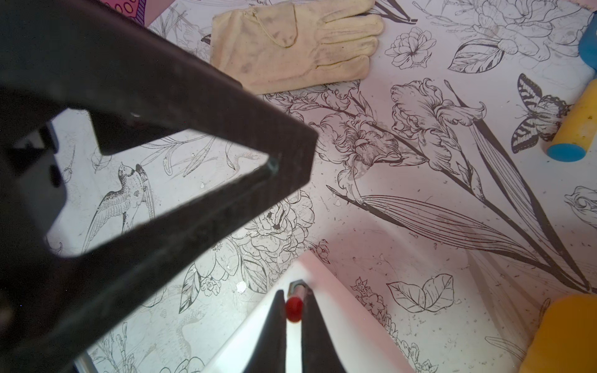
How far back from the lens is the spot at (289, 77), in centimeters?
28.4 cm
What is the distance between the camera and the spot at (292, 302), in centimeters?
9.7 cm
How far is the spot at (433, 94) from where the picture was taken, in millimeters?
263 mm
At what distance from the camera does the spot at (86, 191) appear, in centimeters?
29.6 cm
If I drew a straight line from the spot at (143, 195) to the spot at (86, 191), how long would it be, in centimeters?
9.1 cm
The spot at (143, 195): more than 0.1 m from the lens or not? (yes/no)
yes
